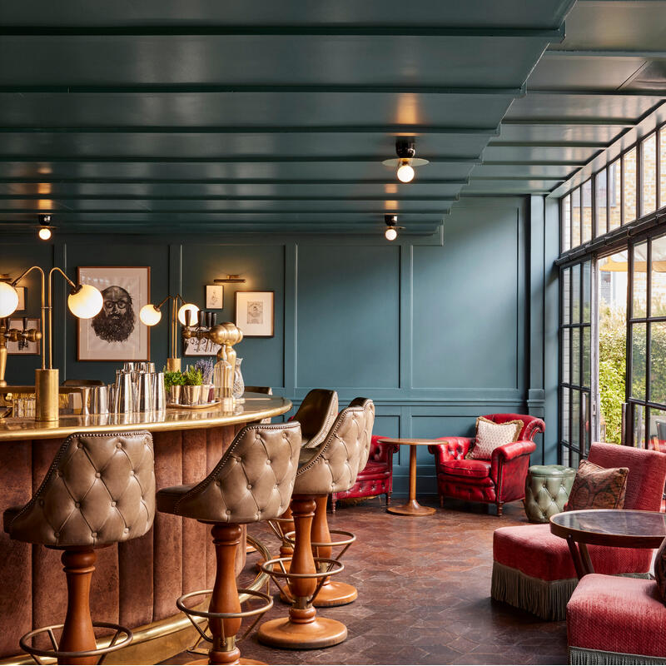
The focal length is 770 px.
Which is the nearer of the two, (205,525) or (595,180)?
(205,525)

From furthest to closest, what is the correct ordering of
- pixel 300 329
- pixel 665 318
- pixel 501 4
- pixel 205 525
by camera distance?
pixel 300 329
pixel 665 318
pixel 205 525
pixel 501 4

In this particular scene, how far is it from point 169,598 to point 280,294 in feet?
18.1

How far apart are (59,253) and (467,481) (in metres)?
5.45

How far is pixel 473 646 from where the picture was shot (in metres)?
4.21

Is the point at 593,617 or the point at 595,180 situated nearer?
the point at 593,617

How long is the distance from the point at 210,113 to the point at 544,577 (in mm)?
3455

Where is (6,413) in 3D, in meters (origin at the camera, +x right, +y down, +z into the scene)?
(-2.14, 0.53, 5.08)

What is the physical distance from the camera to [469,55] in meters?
3.80

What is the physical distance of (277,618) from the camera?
14.9ft

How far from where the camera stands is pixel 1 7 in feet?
10.6

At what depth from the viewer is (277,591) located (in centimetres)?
518

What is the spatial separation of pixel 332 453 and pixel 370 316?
512 cm

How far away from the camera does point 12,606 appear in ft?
11.1

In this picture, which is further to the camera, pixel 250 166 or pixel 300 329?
pixel 300 329

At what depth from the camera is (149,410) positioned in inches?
163

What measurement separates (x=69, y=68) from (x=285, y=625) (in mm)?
3212

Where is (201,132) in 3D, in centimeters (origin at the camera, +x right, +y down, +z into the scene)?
(-86, -130, 502)

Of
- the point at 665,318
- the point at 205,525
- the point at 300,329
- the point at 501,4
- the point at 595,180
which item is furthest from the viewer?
the point at 300,329

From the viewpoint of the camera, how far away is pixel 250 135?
511cm

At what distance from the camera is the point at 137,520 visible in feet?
9.86

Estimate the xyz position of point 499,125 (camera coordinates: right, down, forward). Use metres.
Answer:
(1.05, -1.32, 4.91)

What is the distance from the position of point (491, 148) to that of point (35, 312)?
5.82 meters
